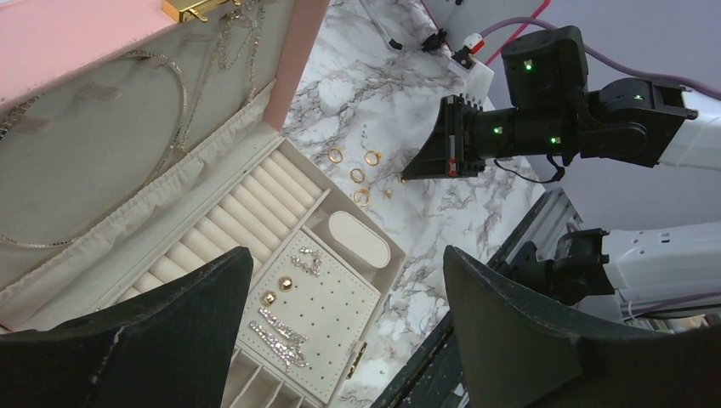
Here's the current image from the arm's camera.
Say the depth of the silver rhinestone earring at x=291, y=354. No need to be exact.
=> In camera coordinates, the silver rhinestone earring at x=291, y=354 has a depth of 273 millimeters.
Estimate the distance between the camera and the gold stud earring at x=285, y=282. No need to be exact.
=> The scene depth at the gold stud earring at x=285, y=282 is 292 millimeters.
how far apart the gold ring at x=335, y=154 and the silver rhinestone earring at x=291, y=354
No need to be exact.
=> The segment joining the gold ring at x=335, y=154 and the silver rhinestone earring at x=291, y=354 has a length of 267 millimeters.
